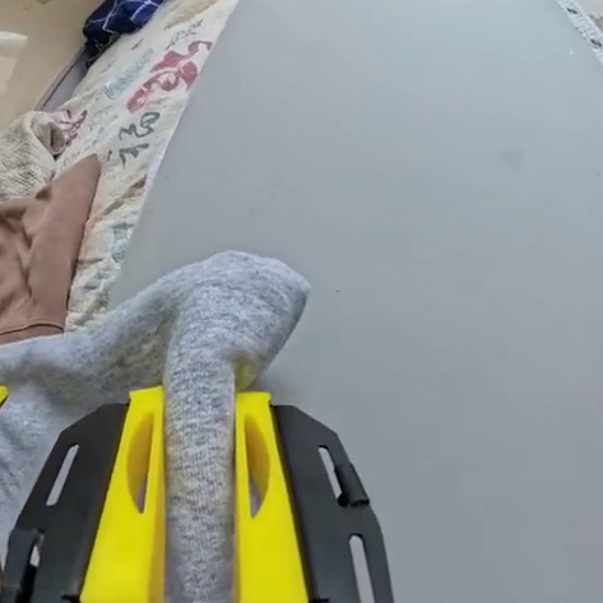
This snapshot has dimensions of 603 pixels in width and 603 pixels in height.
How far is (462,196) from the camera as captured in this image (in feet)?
0.920

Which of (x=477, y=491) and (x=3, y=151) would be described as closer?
(x=477, y=491)

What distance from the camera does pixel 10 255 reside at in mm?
667

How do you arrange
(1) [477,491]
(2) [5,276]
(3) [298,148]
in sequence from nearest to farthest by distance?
(1) [477,491] → (3) [298,148] → (2) [5,276]

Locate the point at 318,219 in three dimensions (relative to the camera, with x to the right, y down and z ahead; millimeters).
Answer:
(16, -73, 330)

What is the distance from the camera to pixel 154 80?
0.760 m

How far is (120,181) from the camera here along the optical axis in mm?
643

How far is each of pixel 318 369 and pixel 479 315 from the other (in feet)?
0.395

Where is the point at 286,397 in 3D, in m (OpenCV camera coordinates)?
(-0.010, 0.070, 0.264)

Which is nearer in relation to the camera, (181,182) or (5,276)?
(181,182)

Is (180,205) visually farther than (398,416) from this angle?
Yes

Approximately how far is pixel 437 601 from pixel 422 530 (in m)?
0.045

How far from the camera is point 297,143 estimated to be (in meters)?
0.394

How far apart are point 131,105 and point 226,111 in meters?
0.450

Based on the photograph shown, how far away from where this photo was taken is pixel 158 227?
17.43 inches

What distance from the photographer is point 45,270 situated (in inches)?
21.26

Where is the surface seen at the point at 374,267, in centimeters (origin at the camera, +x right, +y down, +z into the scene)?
(5.6, -2.7, 28.4)

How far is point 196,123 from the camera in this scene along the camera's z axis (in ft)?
1.659

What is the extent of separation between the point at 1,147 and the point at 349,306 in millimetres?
1271

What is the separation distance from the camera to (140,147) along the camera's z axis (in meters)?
0.660

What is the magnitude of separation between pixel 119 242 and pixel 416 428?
1.714 feet

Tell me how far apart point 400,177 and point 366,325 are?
0.137 metres

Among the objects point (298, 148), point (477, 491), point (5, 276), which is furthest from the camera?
point (5, 276)
